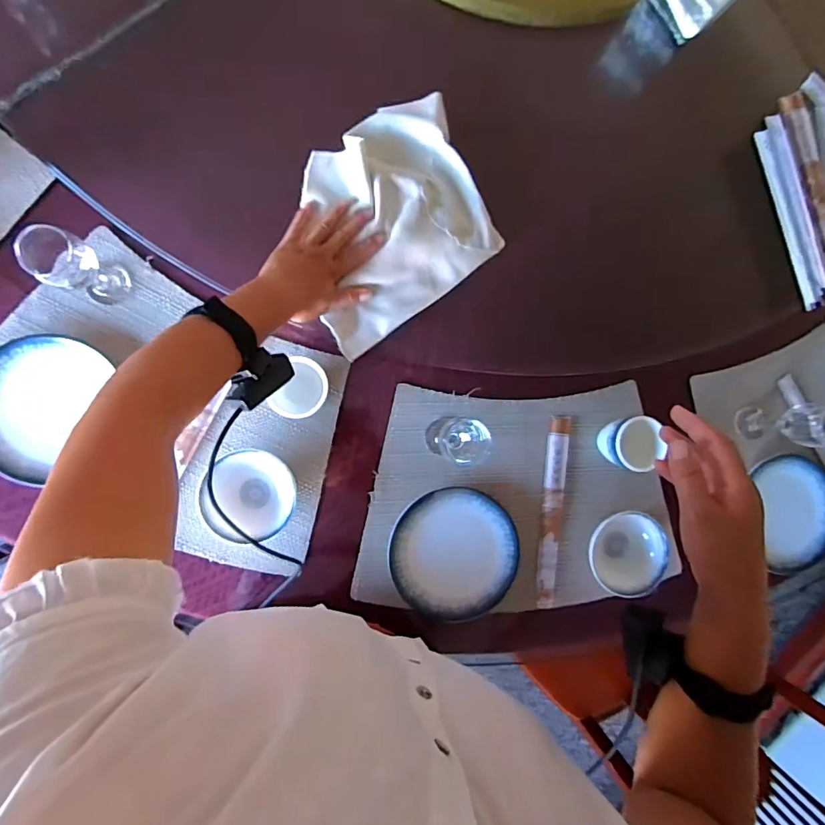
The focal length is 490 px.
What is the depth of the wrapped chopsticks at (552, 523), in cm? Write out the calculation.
Edges: (561, 415), (543, 609)
Physical size ≈ 27.6 cm
Apparent size = √((561 − 543)² + (609 − 415)²) = 195 px
Distance from the camera = focal length × physical size ÷ apparent size = 490 × 27.6 ÷ 195 = 69.4 cm
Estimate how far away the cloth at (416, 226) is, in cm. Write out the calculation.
Edges: (348, 130), (425, 309)
Physical size ≈ 24.6 cm
Apparent size = √((425 − 348)² + (309 − 130)²) = 195 px
Distance from the camera = focal length × physical size ÷ apparent size = 490 × 24.6 ÷ 195 = 61.8 cm
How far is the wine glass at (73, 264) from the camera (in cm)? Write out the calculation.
Edges: (15, 238), (129, 294)
Physical size ≈ 14.1 cm
Apparent size = √((129 − 15)² + (294 − 238)²) = 127 px
Distance from the camera = focal length × physical size ÷ apparent size = 490 × 14.1 ÷ 127 = 54.4 cm
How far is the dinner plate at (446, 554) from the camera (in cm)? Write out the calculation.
Edges: (453, 487), (453, 622)
Physical size ≈ 18.3 cm
Apparent size = 622 − 487 = 135 px
Distance from the camera = focal length × physical size ÷ apparent size = 490 × 18.3 ÷ 135 = 66.4 cm
